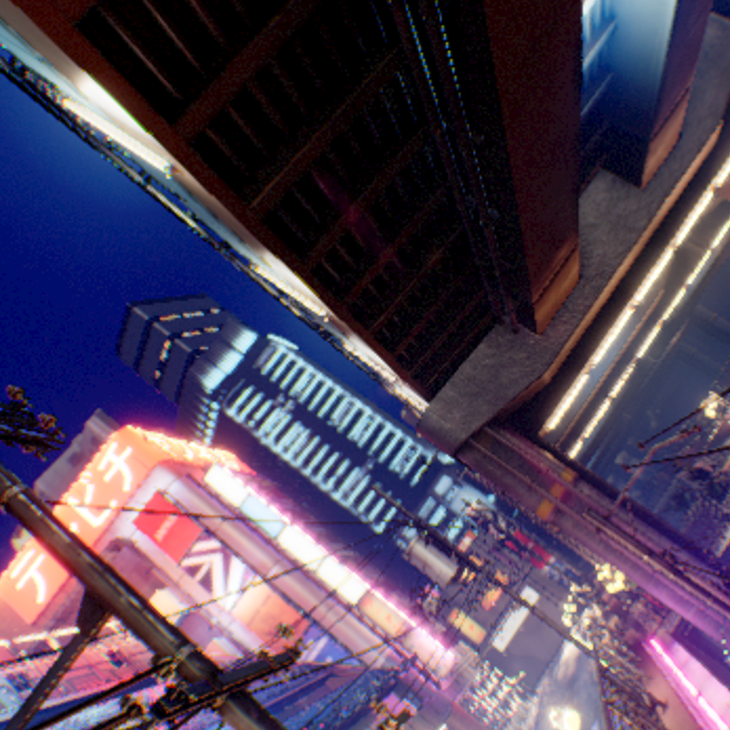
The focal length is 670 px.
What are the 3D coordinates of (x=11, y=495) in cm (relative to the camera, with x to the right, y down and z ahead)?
(-251, 95, 534)

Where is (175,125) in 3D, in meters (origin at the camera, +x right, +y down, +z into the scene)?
(-1.88, -2.48, 7.30)

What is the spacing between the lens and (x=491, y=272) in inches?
650

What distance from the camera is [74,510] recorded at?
159 feet

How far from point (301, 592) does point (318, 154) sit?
123ft

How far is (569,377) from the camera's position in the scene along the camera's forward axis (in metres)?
19.7

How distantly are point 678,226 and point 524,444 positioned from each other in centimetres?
853

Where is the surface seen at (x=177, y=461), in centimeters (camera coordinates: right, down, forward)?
(-1252, 670, 4920)

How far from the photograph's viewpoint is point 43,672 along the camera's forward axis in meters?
31.4

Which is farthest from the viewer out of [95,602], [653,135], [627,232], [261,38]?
[627,232]

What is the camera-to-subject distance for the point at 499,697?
4585 centimetres

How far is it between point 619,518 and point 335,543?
135ft

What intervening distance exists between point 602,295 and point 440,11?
13083 millimetres

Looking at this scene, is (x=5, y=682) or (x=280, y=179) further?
(x=5, y=682)

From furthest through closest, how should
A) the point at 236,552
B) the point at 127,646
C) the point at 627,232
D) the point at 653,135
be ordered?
the point at 236,552, the point at 127,646, the point at 627,232, the point at 653,135

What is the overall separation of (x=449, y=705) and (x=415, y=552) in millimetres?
19132

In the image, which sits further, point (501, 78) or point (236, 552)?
point (236, 552)

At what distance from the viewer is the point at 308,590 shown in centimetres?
4243

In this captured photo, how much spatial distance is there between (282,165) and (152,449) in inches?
1665

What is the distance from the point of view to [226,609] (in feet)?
143

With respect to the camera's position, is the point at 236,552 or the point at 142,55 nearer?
the point at 142,55

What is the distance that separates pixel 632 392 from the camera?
53132mm

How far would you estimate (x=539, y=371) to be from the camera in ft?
61.1
